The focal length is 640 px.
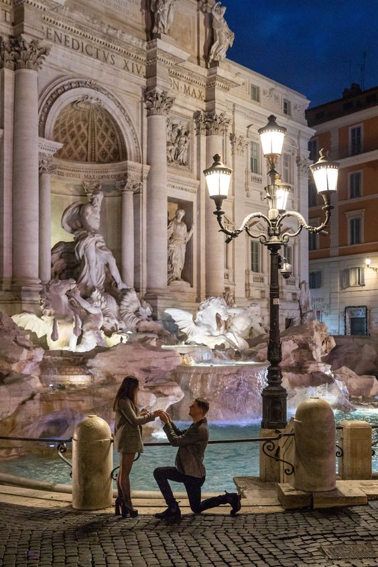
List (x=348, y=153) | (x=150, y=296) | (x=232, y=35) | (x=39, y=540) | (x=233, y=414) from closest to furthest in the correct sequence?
(x=39, y=540)
(x=233, y=414)
(x=150, y=296)
(x=232, y=35)
(x=348, y=153)

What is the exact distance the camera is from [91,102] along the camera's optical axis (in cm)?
2042

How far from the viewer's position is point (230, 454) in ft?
40.3

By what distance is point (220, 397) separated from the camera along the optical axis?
15.6 meters

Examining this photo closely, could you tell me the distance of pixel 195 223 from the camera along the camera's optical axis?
2402 centimetres

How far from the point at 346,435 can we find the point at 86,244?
12903mm

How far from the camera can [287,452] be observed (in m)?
7.41

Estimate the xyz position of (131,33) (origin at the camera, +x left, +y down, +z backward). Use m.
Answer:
(1.93, -8.30, -21.39)

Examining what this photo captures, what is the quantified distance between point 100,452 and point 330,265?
3050 cm

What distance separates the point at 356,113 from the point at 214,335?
19683 mm

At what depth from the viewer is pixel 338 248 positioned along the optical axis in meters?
35.2

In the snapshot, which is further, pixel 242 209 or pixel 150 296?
pixel 242 209

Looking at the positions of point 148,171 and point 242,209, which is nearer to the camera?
point 148,171

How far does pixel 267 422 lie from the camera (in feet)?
26.8

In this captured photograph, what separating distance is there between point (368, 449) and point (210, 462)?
4.40 metres

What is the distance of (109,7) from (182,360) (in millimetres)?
12063

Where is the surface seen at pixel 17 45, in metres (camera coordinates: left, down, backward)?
(4.69, -6.48, -17.56)

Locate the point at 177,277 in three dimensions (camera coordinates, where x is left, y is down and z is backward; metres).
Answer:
(0.43, -0.23, -23.69)

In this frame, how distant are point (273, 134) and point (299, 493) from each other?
4.90 meters

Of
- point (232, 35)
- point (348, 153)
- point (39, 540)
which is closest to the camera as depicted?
point (39, 540)

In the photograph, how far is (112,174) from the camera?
2145 centimetres

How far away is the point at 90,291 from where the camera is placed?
19.1 meters

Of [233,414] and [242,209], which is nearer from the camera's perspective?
[233,414]
